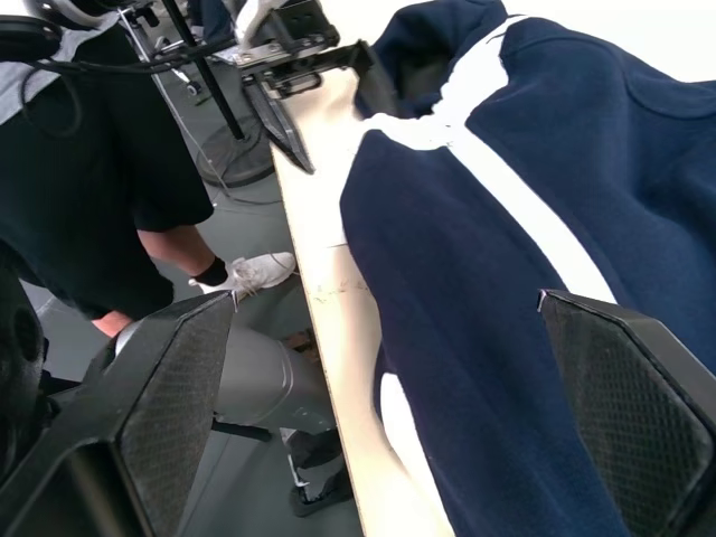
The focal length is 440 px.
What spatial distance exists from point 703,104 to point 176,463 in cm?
28.3

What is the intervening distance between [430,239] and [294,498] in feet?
2.605

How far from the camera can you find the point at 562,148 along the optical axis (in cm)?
20.3

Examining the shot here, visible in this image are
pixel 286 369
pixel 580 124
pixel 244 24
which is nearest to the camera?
pixel 580 124

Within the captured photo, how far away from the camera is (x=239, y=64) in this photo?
293 mm

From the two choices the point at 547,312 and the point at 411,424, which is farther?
the point at 411,424

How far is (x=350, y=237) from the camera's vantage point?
0.683 ft

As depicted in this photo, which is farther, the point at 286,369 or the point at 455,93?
the point at 286,369

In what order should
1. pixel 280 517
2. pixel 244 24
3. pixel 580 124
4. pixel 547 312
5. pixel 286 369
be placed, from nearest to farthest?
pixel 547 312 → pixel 580 124 → pixel 244 24 → pixel 286 369 → pixel 280 517

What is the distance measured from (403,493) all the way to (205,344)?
128 millimetres

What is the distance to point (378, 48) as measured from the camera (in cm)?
31.6

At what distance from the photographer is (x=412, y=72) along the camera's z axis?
0.314 meters

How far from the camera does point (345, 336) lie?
0.228 meters

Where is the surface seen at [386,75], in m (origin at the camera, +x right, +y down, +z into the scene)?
(0.024, -0.133, 0.303)

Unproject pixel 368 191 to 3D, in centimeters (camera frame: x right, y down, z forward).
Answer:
(0.8, -3.7, 21.5)

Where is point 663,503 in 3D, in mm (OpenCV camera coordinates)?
(45, 34, 63)

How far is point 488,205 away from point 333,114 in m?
0.178

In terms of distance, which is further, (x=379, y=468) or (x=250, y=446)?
(x=250, y=446)

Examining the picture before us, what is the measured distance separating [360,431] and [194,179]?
0.747 metres

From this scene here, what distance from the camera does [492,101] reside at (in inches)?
9.39

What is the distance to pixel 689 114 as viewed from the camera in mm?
219

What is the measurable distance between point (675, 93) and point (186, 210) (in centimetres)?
78.6

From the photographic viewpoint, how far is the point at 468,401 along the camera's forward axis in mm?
159
